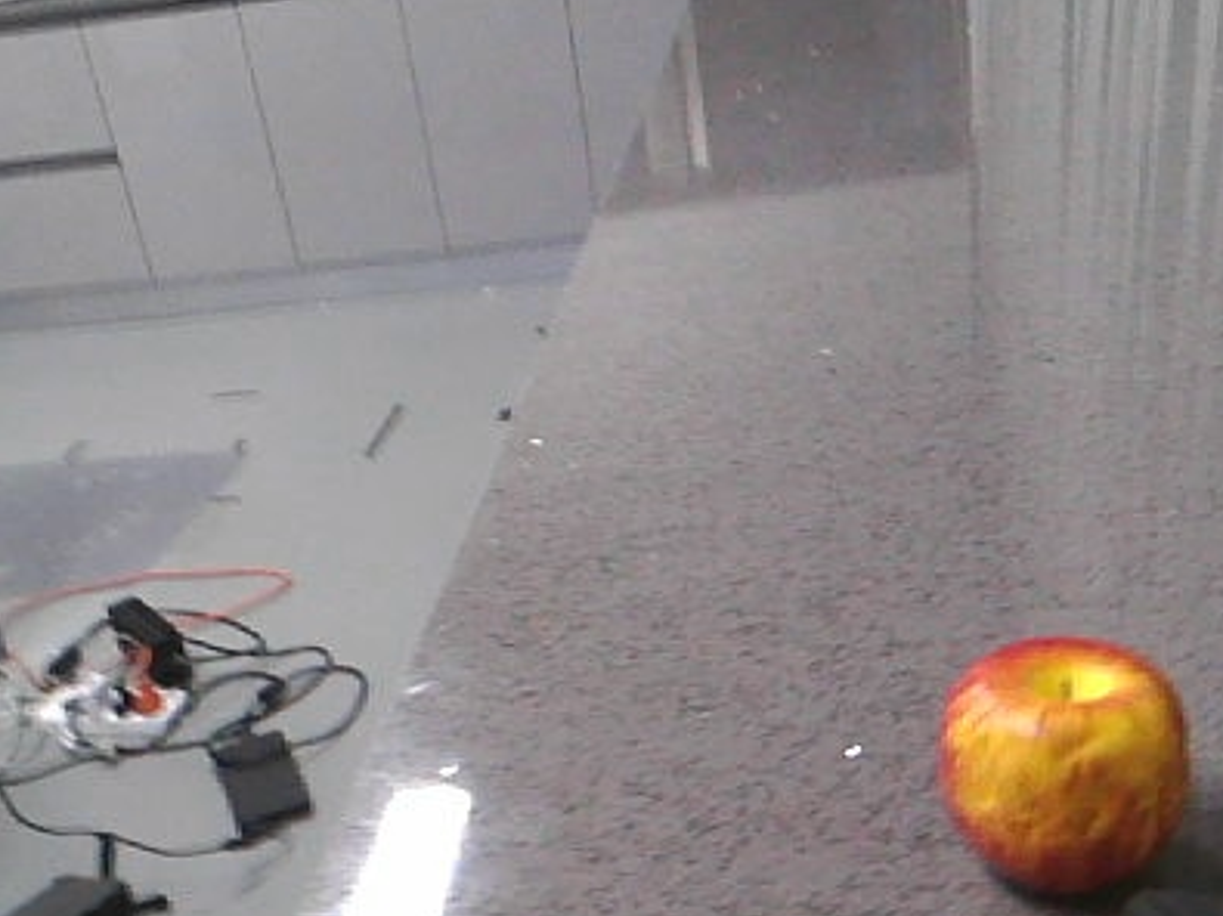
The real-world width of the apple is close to 70 mm.
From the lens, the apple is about 436 mm away.
